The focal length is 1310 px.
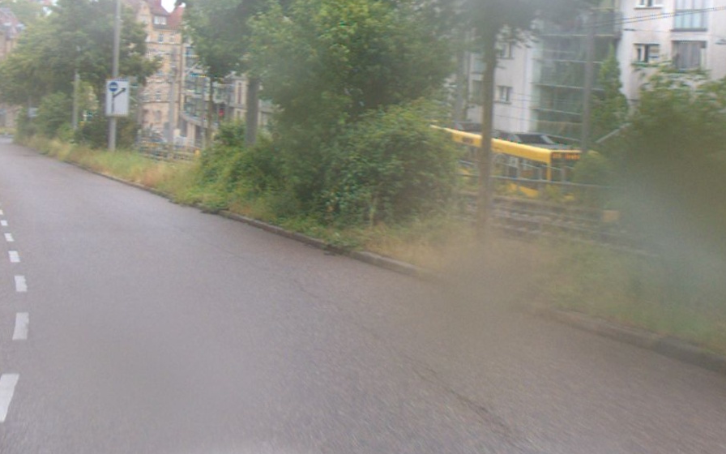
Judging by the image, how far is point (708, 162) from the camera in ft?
33.9

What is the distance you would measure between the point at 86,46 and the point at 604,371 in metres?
53.4

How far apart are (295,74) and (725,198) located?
36.9 ft

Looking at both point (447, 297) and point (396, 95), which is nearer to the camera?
point (447, 297)

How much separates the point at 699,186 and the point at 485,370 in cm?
252

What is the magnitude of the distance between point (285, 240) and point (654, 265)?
916cm

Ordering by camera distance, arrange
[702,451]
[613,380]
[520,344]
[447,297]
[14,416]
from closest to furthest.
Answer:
[702,451]
[14,416]
[613,380]
[520,344]
[447,297]

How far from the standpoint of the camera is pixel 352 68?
20.6 metres

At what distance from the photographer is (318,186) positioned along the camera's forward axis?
852 inches

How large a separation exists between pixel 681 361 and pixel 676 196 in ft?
5.41

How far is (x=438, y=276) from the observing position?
46.8 ft

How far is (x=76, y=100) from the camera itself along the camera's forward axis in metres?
72.0

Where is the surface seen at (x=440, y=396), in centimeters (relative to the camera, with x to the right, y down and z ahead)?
(47, 98, 808)

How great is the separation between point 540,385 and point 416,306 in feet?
12.5

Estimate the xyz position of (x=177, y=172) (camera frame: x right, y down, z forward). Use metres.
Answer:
(-5.01, -1.41, 35.51)

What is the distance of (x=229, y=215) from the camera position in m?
25.5

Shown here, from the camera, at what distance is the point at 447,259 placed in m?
14.7

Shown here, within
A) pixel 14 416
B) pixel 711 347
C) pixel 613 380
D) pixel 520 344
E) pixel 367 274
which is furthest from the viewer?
pixel 367 274

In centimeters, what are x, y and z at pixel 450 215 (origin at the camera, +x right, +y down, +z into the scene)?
(117, -16, 1761)

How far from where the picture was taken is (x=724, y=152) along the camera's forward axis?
10.2 meters

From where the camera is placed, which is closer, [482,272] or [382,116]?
[482,272]

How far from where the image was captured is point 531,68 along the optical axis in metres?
77.5

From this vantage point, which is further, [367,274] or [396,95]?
[396,95]
